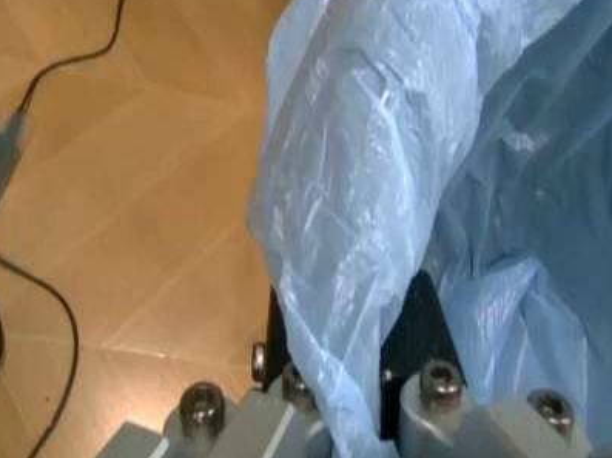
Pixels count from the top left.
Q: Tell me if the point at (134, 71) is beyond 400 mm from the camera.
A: yes
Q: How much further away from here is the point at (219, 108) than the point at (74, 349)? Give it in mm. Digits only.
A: 191
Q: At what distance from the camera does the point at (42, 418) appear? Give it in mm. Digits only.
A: 759
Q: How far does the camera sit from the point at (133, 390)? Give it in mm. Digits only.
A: 797
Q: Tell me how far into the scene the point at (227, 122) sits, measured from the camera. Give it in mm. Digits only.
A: 985
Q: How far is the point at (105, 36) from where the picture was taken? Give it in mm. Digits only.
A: 999
